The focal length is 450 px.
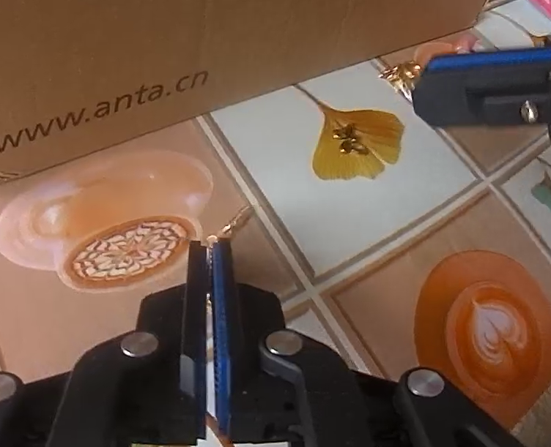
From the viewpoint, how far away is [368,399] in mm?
75

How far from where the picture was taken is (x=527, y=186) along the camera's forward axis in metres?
0.160

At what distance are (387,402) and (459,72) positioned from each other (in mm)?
93

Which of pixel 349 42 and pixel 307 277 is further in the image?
pixel 349 42

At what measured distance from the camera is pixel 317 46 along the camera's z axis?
0.149 m

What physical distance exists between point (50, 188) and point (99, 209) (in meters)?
0.017

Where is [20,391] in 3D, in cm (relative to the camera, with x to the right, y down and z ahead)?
(-4.1, 3.0, 6.4)

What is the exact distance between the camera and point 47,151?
0.377ft

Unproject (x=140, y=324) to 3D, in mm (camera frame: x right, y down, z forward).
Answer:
(-26, 21, 85)

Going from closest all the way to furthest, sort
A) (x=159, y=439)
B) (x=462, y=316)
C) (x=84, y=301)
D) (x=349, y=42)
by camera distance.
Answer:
(x=159, y=439) → (x=84, y=301) → (x=462, y=316) → (x=349, y=42)

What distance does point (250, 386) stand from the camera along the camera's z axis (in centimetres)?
7.5

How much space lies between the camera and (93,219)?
4.63 inches

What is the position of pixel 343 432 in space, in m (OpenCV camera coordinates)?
(0.011, 0.032, 0.064)

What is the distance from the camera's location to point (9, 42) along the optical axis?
0.079 m

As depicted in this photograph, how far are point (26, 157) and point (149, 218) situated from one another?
0.039 metres

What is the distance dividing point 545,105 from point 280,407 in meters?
0.100

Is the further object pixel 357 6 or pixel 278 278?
pixel 357 6

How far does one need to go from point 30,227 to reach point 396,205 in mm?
110

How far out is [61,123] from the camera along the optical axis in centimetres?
10.9

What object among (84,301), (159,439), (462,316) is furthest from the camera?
(462,316)

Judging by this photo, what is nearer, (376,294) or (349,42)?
(376,294)

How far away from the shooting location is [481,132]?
171 millimetres

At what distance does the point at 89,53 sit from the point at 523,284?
0.149 meters
